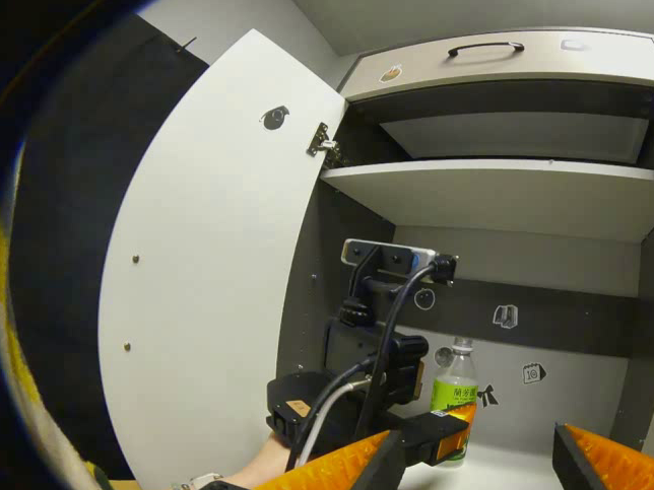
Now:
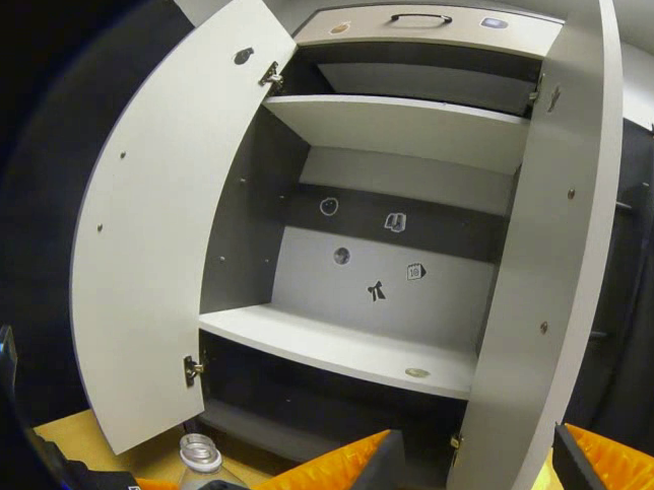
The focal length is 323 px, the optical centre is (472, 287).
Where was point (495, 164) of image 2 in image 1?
[620, 232]
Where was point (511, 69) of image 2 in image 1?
[615, 104]
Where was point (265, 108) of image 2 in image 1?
[326, 183]
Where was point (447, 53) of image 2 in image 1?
[531, 90]
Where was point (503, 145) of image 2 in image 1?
[629, 207]
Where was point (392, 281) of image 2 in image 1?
[505, 385]
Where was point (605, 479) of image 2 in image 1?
on the gripper
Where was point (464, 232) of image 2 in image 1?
[589, 323]
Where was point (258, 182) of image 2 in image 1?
[331, 274]
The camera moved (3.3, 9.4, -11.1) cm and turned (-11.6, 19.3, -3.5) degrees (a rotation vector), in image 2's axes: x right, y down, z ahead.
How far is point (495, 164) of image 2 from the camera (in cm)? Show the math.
Same point in image 1: (620, 232)
Lens distortion: too large to triangulate
Depth ≈ 61.1 cm
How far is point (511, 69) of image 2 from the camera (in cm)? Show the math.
Same point in image 1: (615, 104)
Lens distortion: too large to triangulate
Depth ≈ 46.1 cm
